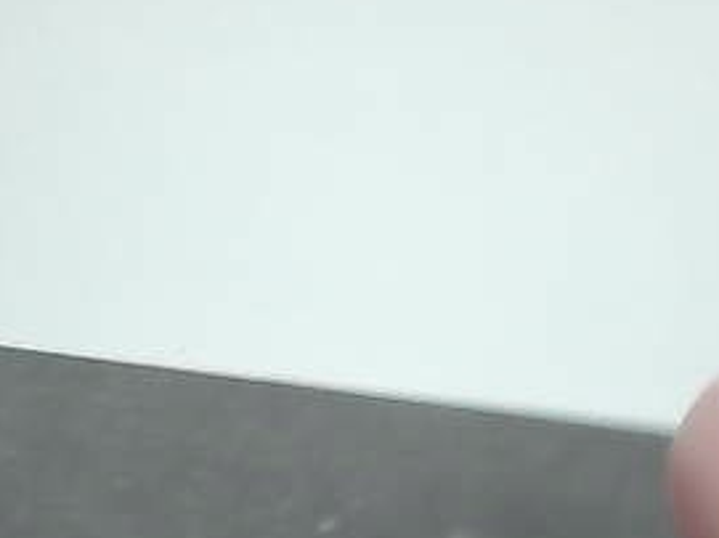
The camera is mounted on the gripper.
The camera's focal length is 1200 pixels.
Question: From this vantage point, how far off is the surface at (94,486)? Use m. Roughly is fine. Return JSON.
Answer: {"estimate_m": 0.58}

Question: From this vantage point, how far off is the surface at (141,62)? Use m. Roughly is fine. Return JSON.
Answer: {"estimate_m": 0.69}

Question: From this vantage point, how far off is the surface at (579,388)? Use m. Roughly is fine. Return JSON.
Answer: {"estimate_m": 0.76}

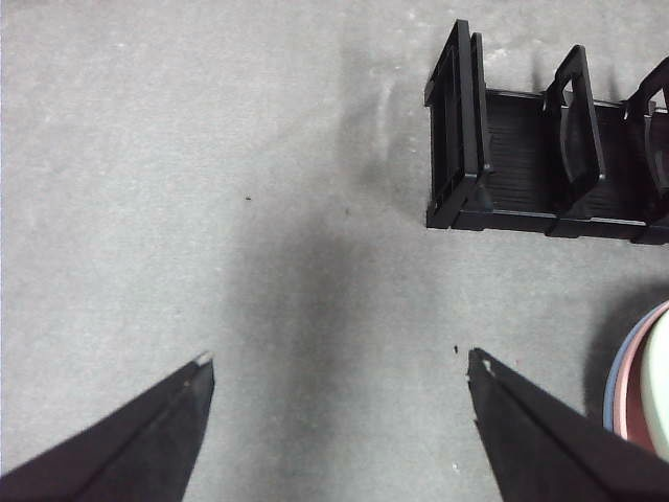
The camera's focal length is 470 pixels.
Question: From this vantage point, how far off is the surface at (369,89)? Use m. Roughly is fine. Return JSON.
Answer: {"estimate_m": 0.39}

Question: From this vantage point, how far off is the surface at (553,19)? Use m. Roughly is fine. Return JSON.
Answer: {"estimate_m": 0.44}

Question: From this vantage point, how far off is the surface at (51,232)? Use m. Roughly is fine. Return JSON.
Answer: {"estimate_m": 0.32}

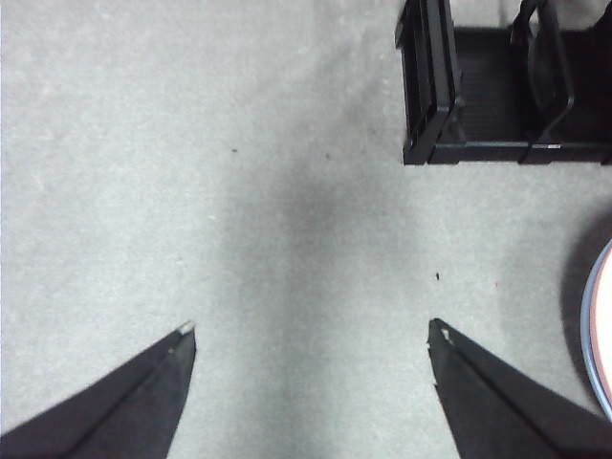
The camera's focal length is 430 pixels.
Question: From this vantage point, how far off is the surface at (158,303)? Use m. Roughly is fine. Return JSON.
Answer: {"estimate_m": 0.31}

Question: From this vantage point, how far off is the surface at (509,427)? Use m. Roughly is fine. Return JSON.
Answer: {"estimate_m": 0.08}

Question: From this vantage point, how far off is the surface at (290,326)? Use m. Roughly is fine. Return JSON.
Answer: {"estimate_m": 0.31}

